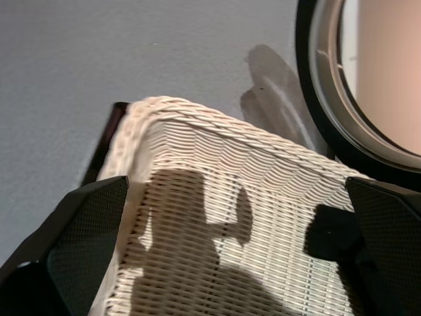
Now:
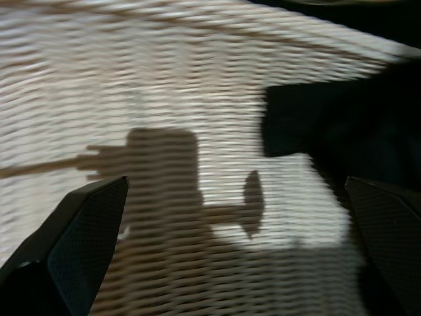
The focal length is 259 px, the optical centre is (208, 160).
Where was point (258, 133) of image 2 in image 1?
[303, 234]
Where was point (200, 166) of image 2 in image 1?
[260, 244]
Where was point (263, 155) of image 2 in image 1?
[305, 251]
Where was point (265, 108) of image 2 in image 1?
[315, 219]
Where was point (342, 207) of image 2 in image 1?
[354, 314]
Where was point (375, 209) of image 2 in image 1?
on the gripper
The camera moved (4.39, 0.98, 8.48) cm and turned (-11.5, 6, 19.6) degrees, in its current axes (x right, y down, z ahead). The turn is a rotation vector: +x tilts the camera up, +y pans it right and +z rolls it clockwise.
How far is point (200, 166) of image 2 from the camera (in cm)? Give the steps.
Same point in image 1: (260, 244)
Lens distortion: small
Without the rotation = (260, 244) rotated by (11.5, -6, -19.6) degrees = (246, 173)
Disparity in x = 246 − 200 = 46 px
Pixels from centre = 246 − 208 = 38 px
Depth = (focal length × move right − pixels from centre × move ahead) / disparity = (259 × 4.39 − 38 × 8.48) / 46 = (1137.01 − 322.24) / 46 = 814.77 / 46 = 17.7 cm
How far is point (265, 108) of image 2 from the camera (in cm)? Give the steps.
Same point in image 1: (315, 219)
Lens distortion: small
Without the rotation = (315, 219) rotated by (11.5, -6, -19.6) degrees = (288, 133)
Disparity in y = 133 − 108 = 25 px
Pixels from centre = 133 − 160 = -27 px
Depth = (focal length × move down − pixels from centre × move ahead) / disparity = (259 × 0.98 − (-27) × 8.48) / 25 = (253.82 − (-228.96)) / 25 = 482.78 / 25 = 19.3 cm
